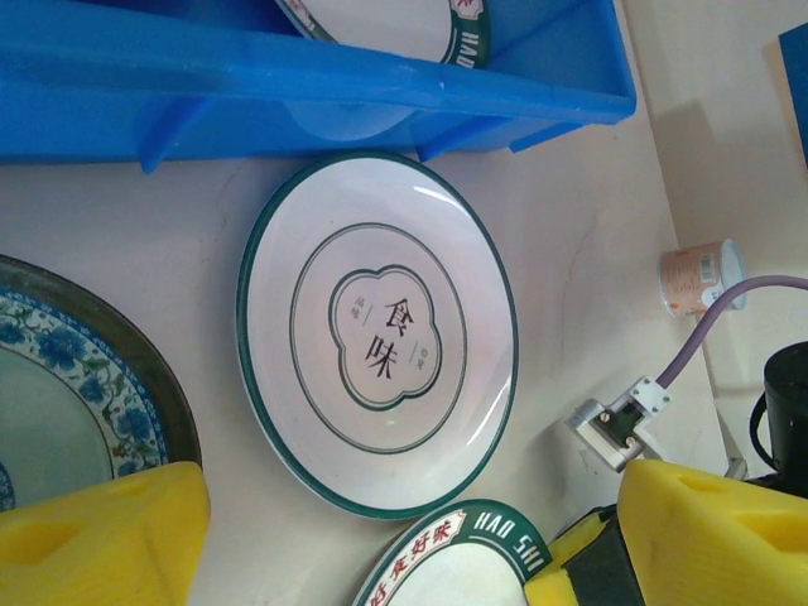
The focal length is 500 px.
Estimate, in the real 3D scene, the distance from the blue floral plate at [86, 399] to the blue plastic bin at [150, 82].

4.3 inches.

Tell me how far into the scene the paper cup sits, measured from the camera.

20.0 inches.

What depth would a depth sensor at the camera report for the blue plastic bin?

4.2 inches.

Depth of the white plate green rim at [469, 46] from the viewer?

12.4 inches.

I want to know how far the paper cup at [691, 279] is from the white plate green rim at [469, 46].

13.7 inches.

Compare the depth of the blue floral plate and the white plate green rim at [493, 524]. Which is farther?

The white plate green rim.

